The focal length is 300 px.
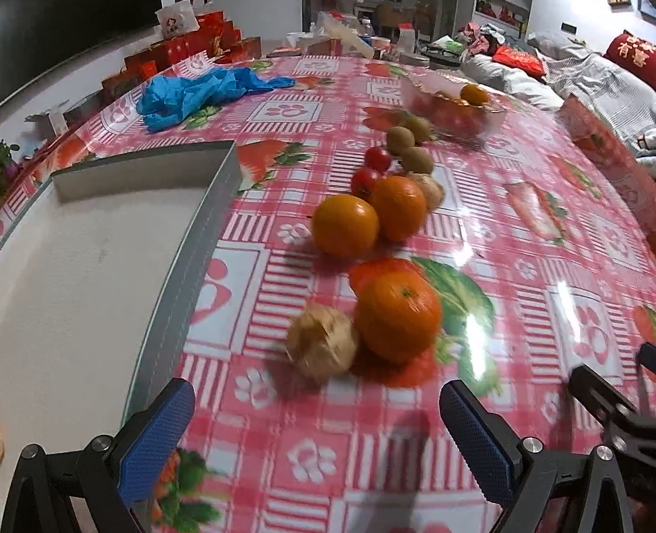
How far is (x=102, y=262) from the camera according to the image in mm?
158

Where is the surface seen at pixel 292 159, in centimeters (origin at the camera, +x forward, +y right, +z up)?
(23.2, -2.9, 8.9)

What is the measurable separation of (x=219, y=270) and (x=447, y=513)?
0.169 metres

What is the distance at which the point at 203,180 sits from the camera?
201 millimetres

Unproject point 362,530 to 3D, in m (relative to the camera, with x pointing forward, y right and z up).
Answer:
(0.082, 0.015, -0.103)

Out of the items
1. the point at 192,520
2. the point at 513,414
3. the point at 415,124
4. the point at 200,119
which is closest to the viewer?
the point at 192,520

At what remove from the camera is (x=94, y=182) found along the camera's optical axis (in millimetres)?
197

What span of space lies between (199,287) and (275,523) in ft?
0.394

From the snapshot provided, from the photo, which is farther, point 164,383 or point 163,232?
point 163,232

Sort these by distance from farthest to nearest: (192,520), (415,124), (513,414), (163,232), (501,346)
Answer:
(415,124), (163,232), (501,346), (513,414), (192,520)

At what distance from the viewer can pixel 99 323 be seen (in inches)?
5.11

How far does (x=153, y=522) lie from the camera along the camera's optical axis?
0.242 ft

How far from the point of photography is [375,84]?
38.9cm

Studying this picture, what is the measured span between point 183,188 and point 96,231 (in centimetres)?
7.9

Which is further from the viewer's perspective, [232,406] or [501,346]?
[501,346]

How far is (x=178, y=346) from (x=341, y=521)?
0.104m

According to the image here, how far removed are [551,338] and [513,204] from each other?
0.125m

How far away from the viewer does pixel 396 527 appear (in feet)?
0.269

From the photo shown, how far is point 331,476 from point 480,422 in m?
0.064

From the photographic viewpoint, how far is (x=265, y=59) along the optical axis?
1.580 feet

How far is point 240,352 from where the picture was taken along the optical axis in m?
0.130

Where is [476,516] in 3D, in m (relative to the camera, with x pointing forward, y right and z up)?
(0.081, 0.067, -0.106)

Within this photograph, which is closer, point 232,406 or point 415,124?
point 232,406
